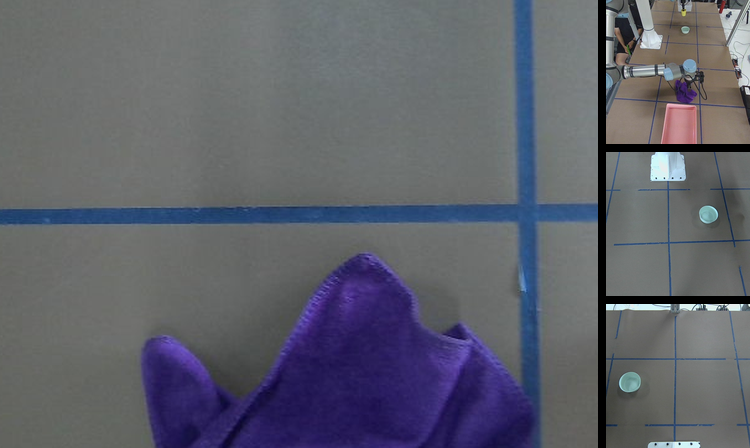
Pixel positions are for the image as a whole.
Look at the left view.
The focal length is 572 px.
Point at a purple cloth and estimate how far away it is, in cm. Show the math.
Position in the image: (379, 431)
Edges: (146, 403), (530, 403)
Span in pixels = 530 - 146 = 384 px
Physical span ≈ 21.8 cm
Distance from the camera = focal length × physical span / span in pixels = 572 × 21.8 / 384 = 32.5 cm
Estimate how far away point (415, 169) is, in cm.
33.2
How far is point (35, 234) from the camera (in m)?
0.361
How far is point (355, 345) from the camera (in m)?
0.331
